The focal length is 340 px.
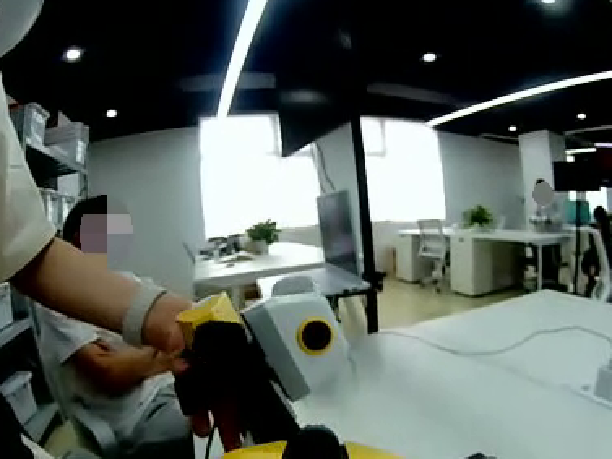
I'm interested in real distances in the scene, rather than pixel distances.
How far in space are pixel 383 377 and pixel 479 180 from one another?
220.46 inches

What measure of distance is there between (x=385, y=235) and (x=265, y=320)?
15.746ft

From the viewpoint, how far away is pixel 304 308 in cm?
24.7

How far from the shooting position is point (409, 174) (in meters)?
4.99

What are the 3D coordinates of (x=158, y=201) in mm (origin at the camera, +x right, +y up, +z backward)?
(-1845, 391, -4053)

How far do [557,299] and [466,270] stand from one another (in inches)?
119.73

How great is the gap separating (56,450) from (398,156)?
5139 millimetres

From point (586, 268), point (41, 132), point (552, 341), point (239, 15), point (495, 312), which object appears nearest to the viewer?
point (552, 341)

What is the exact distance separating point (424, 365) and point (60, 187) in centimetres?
307.1

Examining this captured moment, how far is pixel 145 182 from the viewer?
4015 millimetres

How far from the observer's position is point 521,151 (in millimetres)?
4810

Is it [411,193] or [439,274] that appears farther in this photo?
[411,193]

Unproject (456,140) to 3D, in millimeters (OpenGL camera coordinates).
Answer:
(2461, 1543, -5194)

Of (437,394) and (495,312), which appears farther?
(495,312)

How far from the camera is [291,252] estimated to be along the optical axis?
3043 millimetres

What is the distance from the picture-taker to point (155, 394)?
80.9 centimetres

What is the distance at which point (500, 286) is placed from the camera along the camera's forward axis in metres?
3.79

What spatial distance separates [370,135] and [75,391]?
4.81 meters

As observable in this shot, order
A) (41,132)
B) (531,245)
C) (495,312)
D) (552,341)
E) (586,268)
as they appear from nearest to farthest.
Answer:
(552,341) < (495,312) < (41,132) < (586,268) < (531,245)

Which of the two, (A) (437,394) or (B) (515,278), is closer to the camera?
(A) (437,394)

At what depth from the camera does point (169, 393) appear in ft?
2.77

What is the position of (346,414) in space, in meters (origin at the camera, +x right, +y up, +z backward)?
(0.061, -0.270, -0.452)

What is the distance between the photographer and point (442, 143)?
16.833 feet
